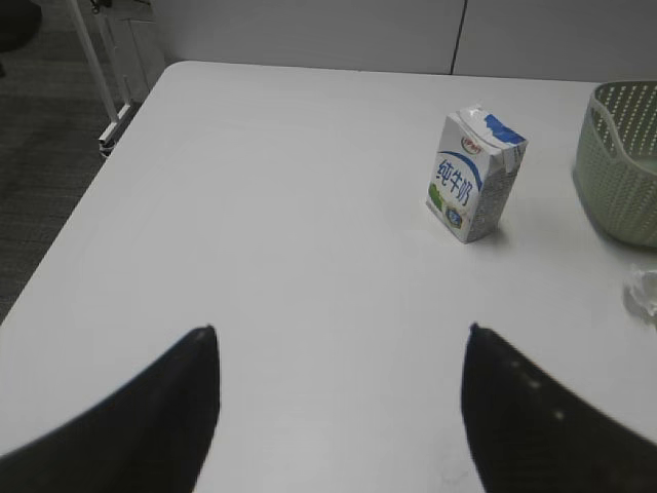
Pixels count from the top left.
1. Should a planner that only sees the right half of the picture be able to grasp the basket at pixel [618, 165]?
A. yes
B. no
A. yes
2. Want the basket at pixel [618, 165] closer to the image centre? Push it from which side, right or left?
A. left
B. right
B. right
